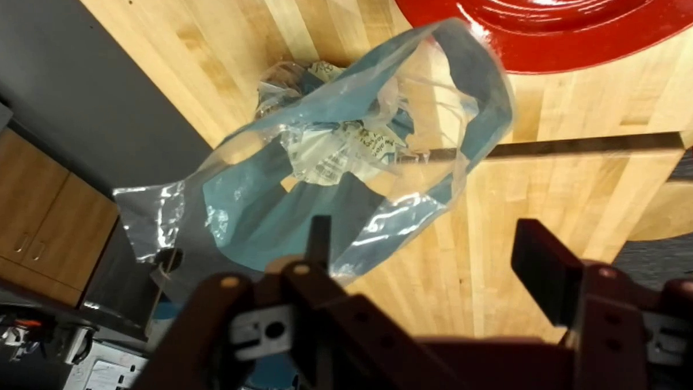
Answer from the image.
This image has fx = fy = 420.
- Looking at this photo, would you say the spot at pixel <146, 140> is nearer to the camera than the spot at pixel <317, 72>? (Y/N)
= N
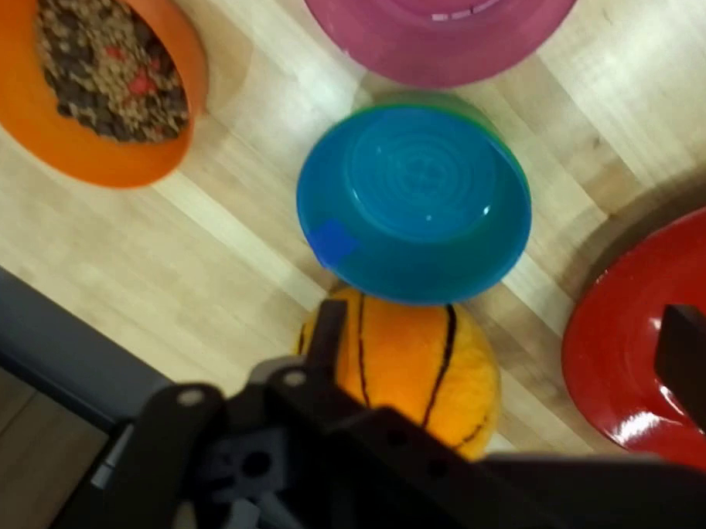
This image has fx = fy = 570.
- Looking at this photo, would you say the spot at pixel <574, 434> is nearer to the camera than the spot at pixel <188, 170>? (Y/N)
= N
